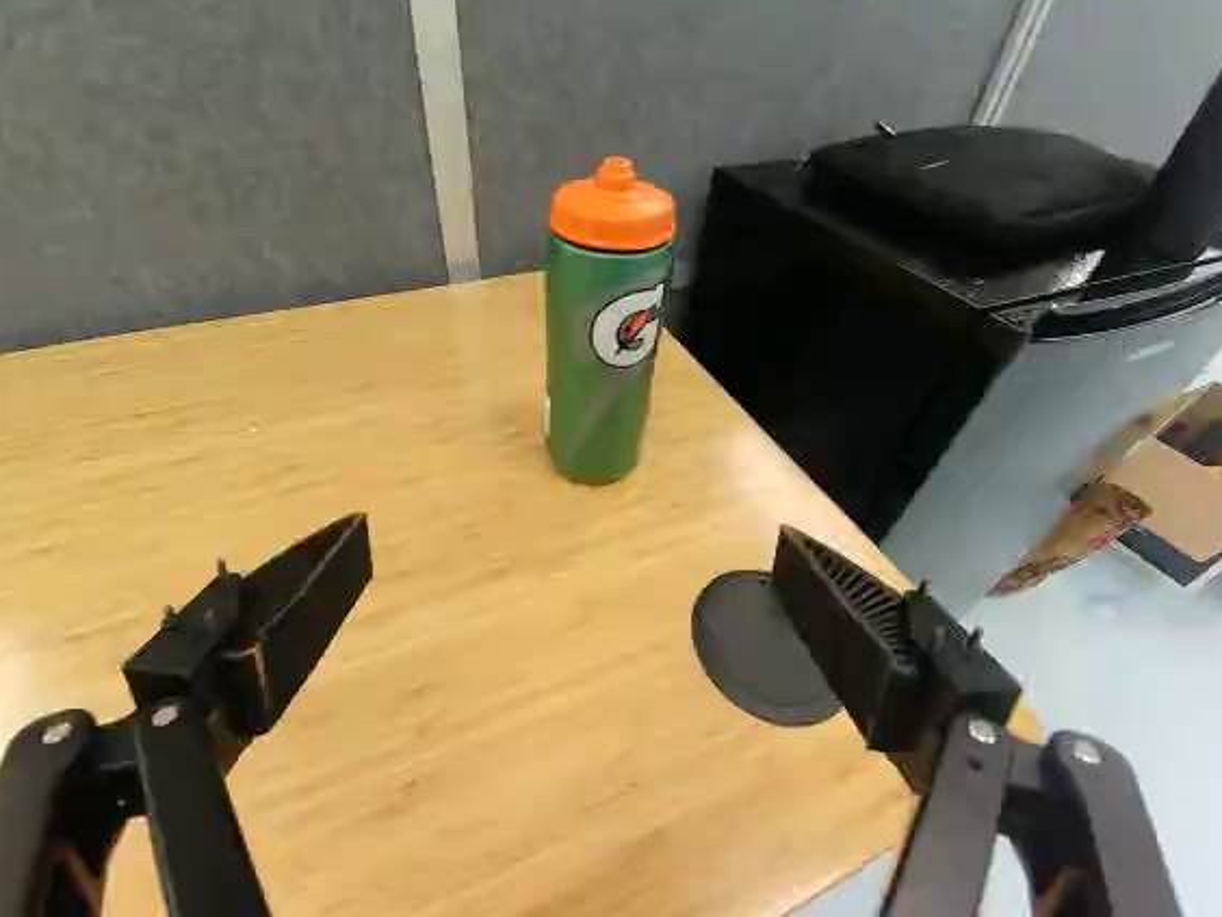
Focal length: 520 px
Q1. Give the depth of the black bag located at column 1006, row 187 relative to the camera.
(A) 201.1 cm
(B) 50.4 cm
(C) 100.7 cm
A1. (B)

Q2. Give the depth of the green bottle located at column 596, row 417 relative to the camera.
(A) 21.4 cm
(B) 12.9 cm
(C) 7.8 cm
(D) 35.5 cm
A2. (D)

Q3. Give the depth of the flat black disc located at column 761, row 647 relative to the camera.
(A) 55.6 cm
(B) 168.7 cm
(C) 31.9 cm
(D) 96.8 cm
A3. (C)

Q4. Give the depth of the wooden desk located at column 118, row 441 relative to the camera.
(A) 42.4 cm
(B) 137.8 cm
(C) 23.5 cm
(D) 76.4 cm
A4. (A)

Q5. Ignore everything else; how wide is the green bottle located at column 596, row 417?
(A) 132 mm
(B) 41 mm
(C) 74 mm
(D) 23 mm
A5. (C)

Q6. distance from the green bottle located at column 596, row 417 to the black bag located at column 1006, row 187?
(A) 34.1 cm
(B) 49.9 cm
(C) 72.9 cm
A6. (B)

